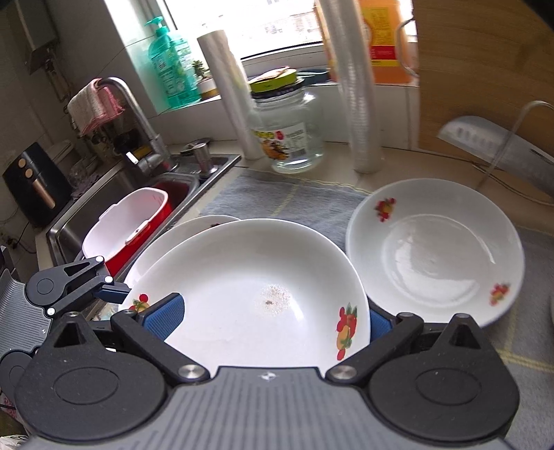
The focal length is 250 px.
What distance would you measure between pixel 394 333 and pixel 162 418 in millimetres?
71

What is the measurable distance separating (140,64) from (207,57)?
15.15 inches

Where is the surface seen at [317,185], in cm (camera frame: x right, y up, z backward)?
(6.8, 7.2, -34.7)

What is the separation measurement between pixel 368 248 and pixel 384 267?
24 mm

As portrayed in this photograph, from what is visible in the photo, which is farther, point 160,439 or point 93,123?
point 93,123

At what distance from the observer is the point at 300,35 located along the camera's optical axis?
0.429 metres

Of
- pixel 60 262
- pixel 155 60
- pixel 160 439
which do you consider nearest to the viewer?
pixel 160 439

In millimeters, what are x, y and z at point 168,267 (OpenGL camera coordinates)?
(-74, -22, -181)

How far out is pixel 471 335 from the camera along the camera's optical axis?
0.208ft

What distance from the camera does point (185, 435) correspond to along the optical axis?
0.036 m

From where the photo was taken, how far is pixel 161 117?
0.659 m

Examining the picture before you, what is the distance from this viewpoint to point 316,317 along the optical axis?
140 millimetres

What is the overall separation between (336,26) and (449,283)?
29.5 centimetres

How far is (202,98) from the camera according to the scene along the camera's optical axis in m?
0.558

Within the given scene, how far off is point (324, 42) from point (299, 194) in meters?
0.256

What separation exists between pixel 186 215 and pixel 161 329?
319mm

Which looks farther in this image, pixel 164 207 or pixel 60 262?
pixel 60 262

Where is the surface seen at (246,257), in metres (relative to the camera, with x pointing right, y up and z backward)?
(-0.015, -0.014, -0.180)

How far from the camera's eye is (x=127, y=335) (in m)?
0.071

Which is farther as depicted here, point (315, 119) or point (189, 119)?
point (189, 119)

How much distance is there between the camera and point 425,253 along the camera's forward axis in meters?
0.219

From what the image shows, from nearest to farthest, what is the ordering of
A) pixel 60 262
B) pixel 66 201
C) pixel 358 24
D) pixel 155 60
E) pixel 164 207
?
pixel 358 24 < pixel 164 207 < pixel 60 262 < pixel 155 60 < pixel 66 201

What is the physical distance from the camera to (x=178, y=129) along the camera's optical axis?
0.660 metres
